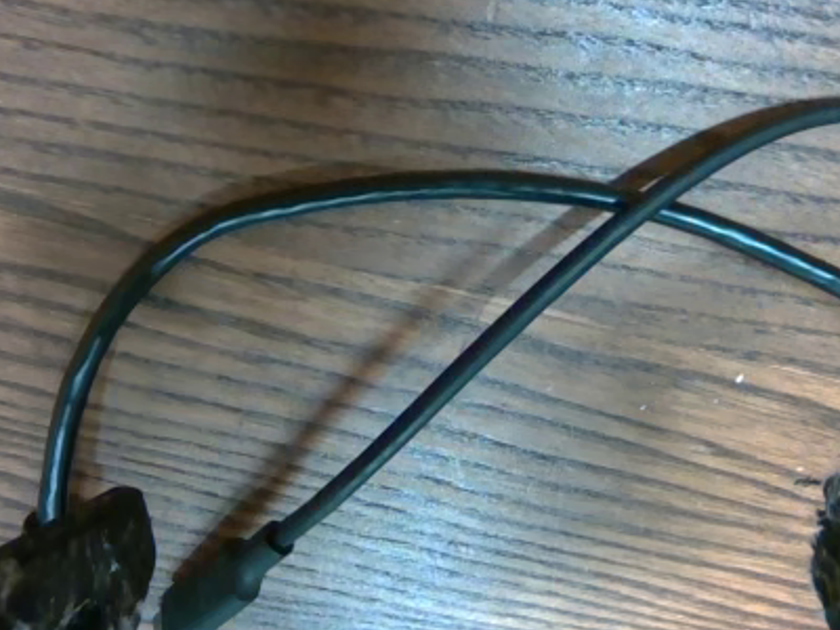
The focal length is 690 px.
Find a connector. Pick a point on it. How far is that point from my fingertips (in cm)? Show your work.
Where the fingertips would meet: at (483, 526), depth ≈ 9.5 cm
Connector: at (204, 599), depth ≈ 12.9 cm
Forward = object depth - fingertip depth = 12.9 - 9.5 = 3.4 cm
Right of the fingertips ≈ -5.3 cm
Down from the fingertips ≈ 2.6 cm
Distance = √(forward² + right² + down²) = √(3.4² + (-5.3)² + 2.6²) = 6.8 cm
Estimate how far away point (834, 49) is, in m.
0.113
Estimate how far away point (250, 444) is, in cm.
12.8
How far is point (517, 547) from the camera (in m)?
0.140
